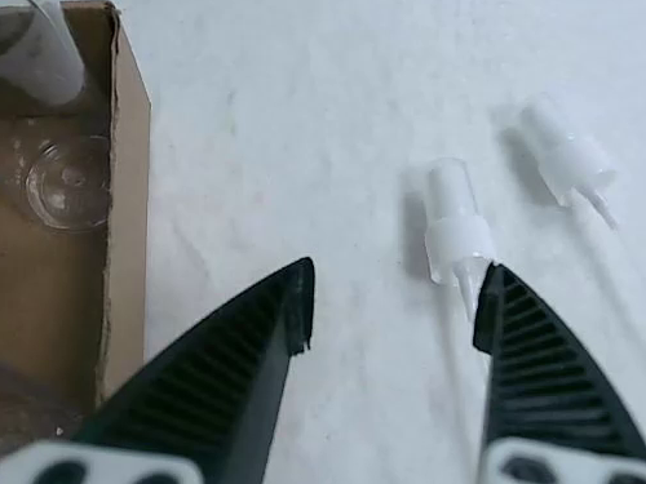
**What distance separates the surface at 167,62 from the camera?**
About 9.6 inches.

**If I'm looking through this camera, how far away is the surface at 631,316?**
About 7.7 inches.

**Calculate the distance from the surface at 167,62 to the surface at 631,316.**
About 8.0 inches.

